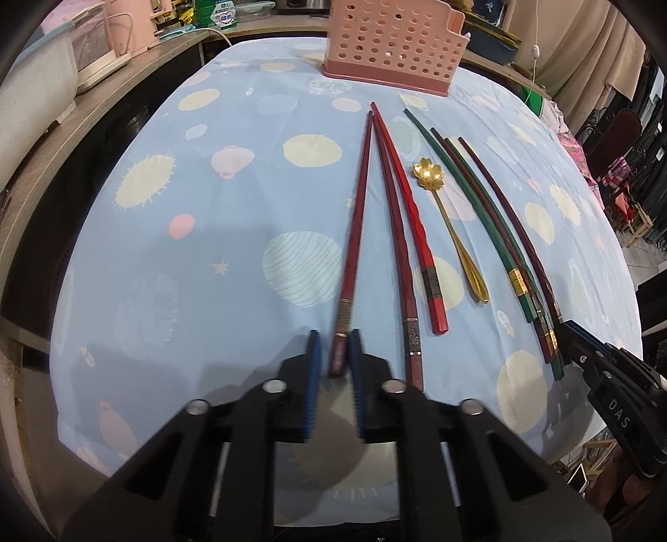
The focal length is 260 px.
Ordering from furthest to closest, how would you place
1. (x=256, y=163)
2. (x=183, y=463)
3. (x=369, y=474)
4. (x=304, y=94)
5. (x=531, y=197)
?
(x=304, y=94) → (x=531, y=197) → (x=256, y=163) → (x=369, y=474) → (x=183, y=463)

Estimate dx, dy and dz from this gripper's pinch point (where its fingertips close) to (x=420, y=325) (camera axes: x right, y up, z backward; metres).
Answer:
(0.047, 0.005, -0.002)

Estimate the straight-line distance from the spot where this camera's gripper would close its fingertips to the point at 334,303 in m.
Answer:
0.018

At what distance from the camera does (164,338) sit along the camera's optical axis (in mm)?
115

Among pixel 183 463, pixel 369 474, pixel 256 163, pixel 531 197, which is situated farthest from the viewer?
pixel 531 197

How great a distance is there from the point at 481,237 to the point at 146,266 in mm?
230

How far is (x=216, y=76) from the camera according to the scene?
0.250 meters

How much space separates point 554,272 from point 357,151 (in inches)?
7.86

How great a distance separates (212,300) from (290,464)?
94mm

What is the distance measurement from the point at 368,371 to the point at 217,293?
8.9cm

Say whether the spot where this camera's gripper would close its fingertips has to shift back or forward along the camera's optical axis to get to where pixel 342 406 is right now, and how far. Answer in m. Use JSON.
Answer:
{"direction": "back", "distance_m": 0.020}

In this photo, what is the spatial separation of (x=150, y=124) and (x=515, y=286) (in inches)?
15.21

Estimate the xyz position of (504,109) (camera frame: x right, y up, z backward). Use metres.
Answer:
(0.297, 0.280, -0.308)

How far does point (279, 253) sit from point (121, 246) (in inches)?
4.74

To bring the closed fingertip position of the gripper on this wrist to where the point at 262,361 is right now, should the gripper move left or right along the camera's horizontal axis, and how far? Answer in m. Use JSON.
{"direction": "left", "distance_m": 0.035}

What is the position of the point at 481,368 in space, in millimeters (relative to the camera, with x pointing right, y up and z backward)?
(85, -57, -123)

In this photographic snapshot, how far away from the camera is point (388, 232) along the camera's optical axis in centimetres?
15.8

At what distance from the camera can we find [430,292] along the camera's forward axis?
139mm

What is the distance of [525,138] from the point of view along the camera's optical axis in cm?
26.4

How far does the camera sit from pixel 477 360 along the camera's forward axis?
125 millimetres

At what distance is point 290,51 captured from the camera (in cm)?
31.1

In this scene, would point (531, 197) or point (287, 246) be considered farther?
point (531, 197)

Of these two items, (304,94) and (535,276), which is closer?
(535,276)

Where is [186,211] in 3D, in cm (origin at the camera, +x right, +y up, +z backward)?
(-10.0, 4.0, -15.1)

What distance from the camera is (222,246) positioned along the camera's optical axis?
0.142 metres

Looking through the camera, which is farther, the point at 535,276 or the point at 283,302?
the point at 535,276

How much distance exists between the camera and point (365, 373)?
89mm
